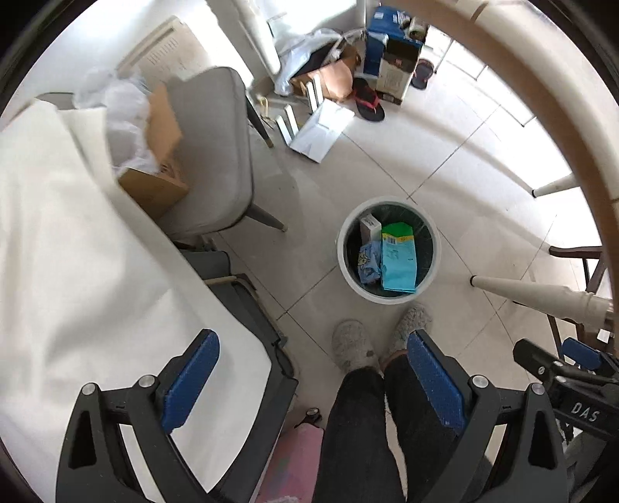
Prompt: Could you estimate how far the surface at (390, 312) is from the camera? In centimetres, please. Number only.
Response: 77.2

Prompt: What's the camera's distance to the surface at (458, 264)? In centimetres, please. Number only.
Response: 74.3

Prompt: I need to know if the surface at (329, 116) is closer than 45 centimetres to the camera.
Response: no

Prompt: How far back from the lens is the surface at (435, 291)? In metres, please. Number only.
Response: 0.753

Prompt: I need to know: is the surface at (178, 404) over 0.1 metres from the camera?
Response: no

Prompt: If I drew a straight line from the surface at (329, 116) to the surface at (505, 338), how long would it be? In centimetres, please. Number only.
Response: 113.7

